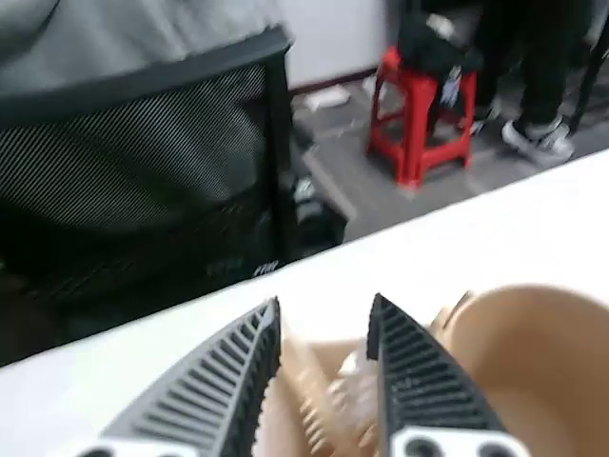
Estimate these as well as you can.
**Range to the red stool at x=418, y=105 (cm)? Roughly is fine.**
Approx. 136 cm.

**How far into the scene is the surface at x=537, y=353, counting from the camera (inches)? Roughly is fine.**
Approx. 8 in.

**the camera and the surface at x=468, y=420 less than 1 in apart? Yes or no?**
No.

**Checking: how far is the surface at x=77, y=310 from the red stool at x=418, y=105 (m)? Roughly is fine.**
Approx. 1.12 m.

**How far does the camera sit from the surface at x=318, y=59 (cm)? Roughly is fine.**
Approx. 196 cm.

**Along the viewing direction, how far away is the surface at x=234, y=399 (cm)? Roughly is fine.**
Approx. 9 cm.

